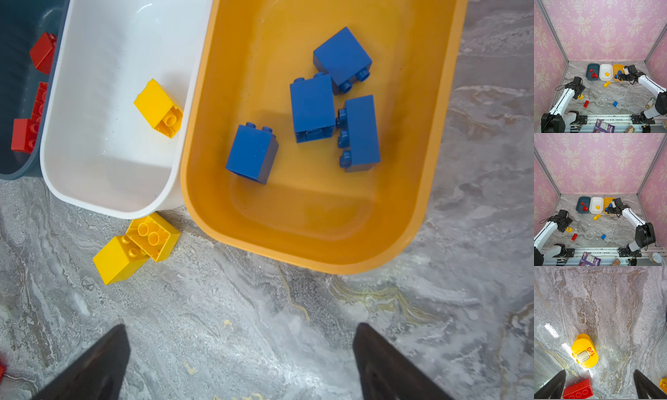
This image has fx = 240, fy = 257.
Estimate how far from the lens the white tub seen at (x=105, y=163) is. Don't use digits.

Twenty-nine centimetres

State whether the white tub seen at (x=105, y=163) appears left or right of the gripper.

Left

